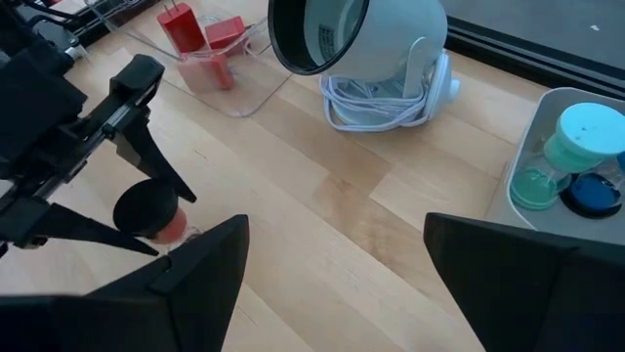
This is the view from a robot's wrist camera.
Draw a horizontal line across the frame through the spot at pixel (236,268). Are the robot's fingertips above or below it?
above
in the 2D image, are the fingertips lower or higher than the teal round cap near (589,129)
lower
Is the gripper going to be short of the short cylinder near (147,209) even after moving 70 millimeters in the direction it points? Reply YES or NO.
YES
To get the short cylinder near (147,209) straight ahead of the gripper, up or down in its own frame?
down
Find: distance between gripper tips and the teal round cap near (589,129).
216 millimeters
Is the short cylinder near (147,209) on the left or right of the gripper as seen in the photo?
left
